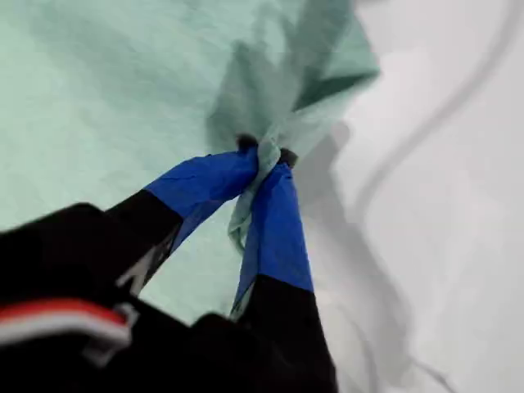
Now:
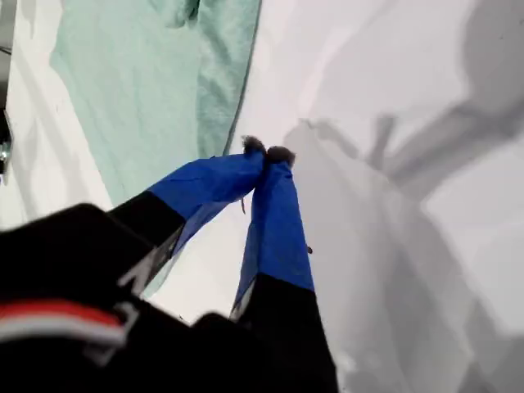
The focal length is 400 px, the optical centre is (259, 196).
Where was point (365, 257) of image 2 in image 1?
[344, 368]
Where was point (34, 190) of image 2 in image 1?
out of view
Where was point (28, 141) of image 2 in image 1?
out of view
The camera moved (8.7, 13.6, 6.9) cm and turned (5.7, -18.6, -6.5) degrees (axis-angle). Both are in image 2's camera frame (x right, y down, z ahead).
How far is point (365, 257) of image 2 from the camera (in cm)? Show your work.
Same point in image 1: (344, 368)
Lens distortion: small
Corrected for the turn = (344, 368) rotated by (-5.7, 18.6, 6.5) degrees = (477, 463)
Shift in y = 463 - 257 = 206 px
Pixels from centre = 463 - 196 = 267 px
Depth = (focal length * move down - pixels from centre * move ahead) / shift = (400 * 13.6 - 267 * 6.9) / 206 = (5440 - 1842.3) / 206 = 3597.7 / 206 = 17.5 cm
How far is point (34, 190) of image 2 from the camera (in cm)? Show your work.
Same point in image 1: out of view, so can't triangulate
Depth by eye ≈ 56.7 cm
